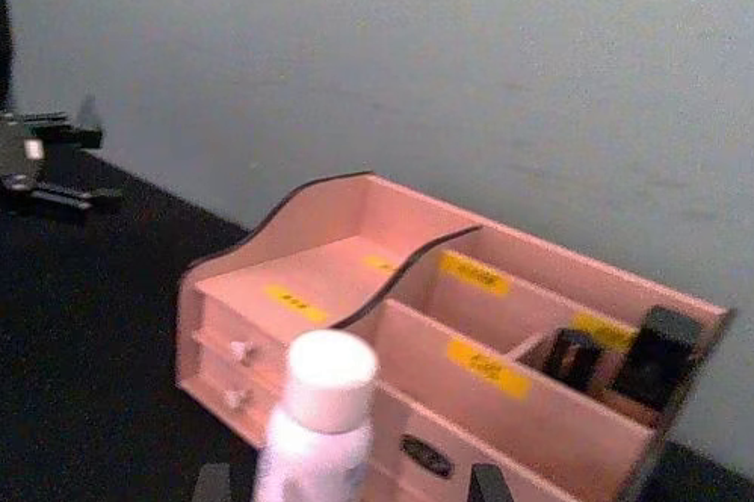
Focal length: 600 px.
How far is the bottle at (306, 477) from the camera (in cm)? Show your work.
Real span ~ 4.2 cm
Opposite edges: (258, 468), (359, 487)
Span in pixels = sqrt((359 - 258)**2 + (487 - 468)**2) = 103 px
Distance from the camera = focal length * real span / span in pixels = 600 * 4.2 / 103 = 24.5 cm
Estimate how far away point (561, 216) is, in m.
0.479
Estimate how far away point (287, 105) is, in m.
0.623
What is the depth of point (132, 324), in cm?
48.8
